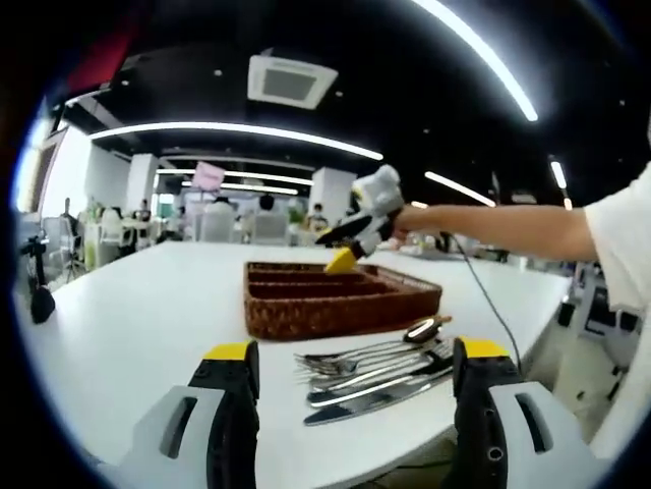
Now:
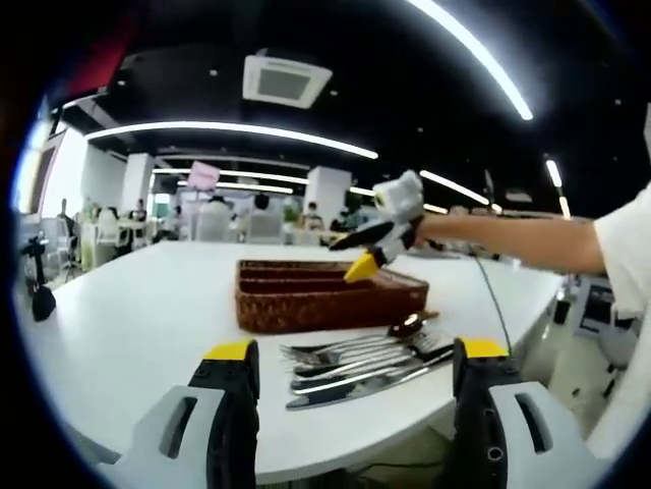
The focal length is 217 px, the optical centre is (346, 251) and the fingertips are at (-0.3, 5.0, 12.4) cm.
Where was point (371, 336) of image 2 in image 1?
[387, 343]
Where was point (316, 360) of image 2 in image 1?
[332, 369]
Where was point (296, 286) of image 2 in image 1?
[307, 290]
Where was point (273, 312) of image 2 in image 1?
[284, 318]
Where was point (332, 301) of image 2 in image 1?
[346, 306]
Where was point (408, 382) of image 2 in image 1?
[427, 391]
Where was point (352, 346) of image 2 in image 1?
[368, 354]
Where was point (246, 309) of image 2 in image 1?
[256, 315]
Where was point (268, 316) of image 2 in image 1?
[279, 322]
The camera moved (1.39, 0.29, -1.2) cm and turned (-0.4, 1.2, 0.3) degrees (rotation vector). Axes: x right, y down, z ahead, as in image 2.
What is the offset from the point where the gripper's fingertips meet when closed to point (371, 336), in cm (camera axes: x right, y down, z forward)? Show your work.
Match in image 1: (387, 343)
Lens distortion: too large to triangulate
Depth ≈ 27.6 cm
Right of the camera ≈ 3.4 cm
Down from the camera ≈ 11.6 cm
Offset = (right, down, depth) - fingertips = (3.4, 11.6, 27.6) - (-0.3, 5.0, 12.4) = (3.7, 6.6, 15.2) cm
Between the fingers? no
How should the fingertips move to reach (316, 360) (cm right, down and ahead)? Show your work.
Match in image 1: (332, 369)
Lens distortion: too large to triangulate
Depth ≈ 21.0 cm
Right of the camera ≈ -3.2 cm
Down from the camera ≈ 11.7 cm
Offset = (right, down, depth) - fingertips = (-3.2, 11.7, 21.0) - (-0.3, 5.0, 12.4) = (-2.9, 6.7, 8.6) cm
Between the fingers? no
